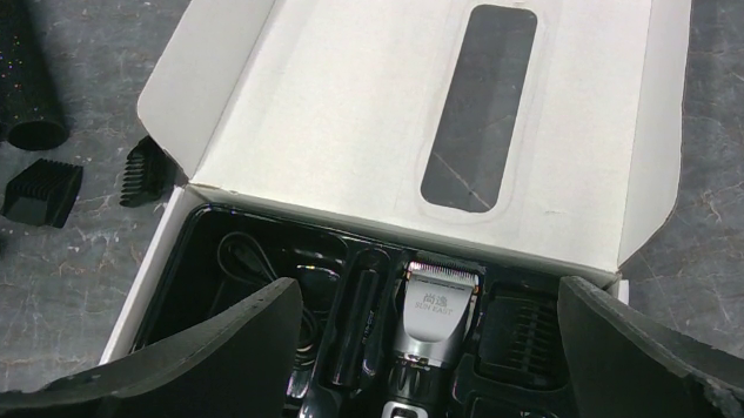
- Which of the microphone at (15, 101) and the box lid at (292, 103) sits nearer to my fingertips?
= box lid
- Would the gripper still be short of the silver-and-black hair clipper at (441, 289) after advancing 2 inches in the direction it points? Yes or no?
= Yes
